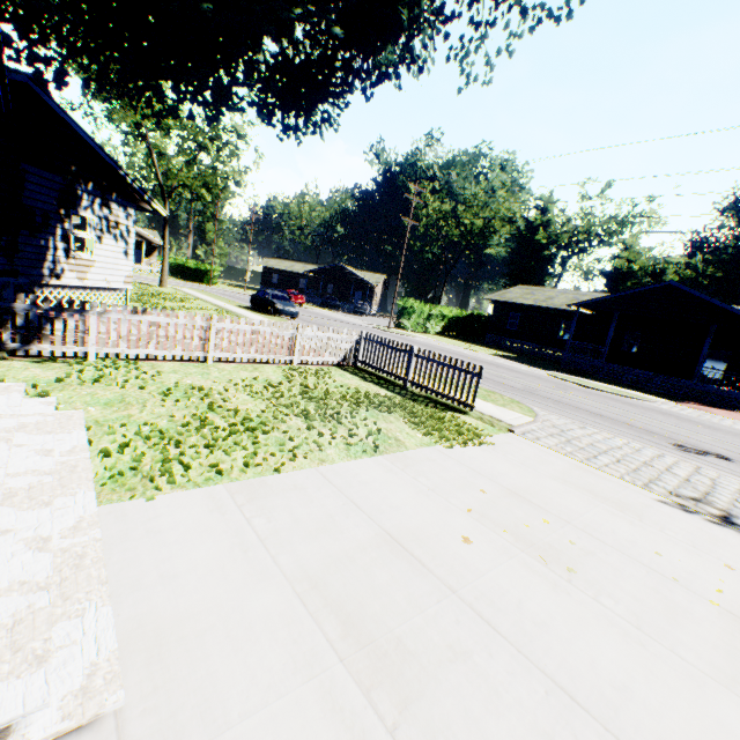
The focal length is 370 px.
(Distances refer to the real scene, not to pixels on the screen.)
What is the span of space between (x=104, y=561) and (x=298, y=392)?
581cm

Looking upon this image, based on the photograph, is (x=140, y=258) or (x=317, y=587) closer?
(x=317, y=587)

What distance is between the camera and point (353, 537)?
387 cm

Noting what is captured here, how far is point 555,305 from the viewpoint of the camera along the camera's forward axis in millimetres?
32000

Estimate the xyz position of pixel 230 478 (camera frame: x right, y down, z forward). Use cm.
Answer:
(-171, 133, 455)

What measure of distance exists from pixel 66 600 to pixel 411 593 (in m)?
2.53

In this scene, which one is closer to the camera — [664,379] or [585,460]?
[585,460]

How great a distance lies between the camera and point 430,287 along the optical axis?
75500 millimetres

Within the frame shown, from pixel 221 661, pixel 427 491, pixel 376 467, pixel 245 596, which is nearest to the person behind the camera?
pixel 221 661

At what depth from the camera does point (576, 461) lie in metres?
7.45

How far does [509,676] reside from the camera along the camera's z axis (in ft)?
8.71

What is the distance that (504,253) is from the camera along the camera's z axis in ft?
229

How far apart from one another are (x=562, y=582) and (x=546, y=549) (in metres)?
0.52

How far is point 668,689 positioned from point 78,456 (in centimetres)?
582

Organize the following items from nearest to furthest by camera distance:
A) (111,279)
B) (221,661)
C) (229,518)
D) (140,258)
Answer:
(221,661)
(229,518)
(111,279)
(140,258)

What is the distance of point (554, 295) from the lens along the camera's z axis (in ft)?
116

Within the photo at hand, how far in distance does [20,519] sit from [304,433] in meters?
3.88

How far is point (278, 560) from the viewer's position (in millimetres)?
3355

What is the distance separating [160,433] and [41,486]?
219 centimetres

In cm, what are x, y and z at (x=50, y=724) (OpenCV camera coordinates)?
(-155, 172, 179)

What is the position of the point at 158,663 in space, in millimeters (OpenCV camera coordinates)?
(-1322, 1837, 2318)

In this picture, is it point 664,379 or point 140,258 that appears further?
point 140,258

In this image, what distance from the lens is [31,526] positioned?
2.72m
